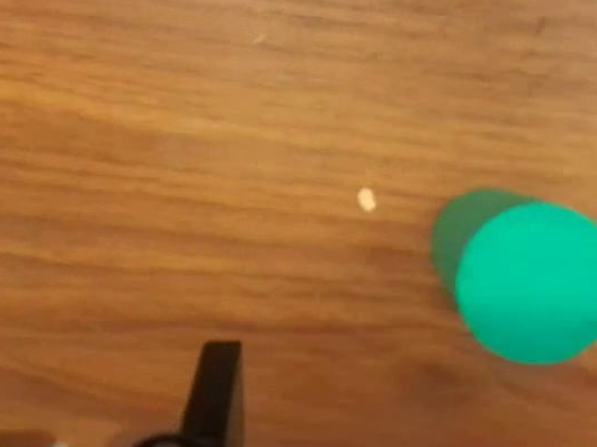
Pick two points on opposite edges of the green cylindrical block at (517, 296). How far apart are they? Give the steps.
Physical size ≈ 2.9 cm
Edges: (501, 356), (545, 202)
Apparent size = √((545 - 501)² + (356 - 202)²) = 160 px
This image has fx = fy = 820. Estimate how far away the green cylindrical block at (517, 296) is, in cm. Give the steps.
Depth = focal length · physical size / apparent size = 820 · 2.9 / 160 = 14.9 cm
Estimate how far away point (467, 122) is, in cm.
20.6
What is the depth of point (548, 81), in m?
0.20
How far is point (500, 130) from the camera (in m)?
0.21
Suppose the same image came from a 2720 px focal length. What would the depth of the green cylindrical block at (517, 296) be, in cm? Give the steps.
Depth = focal length · physical size / apparent size = 2720 · 2.9 / 160 = 49.3 cm
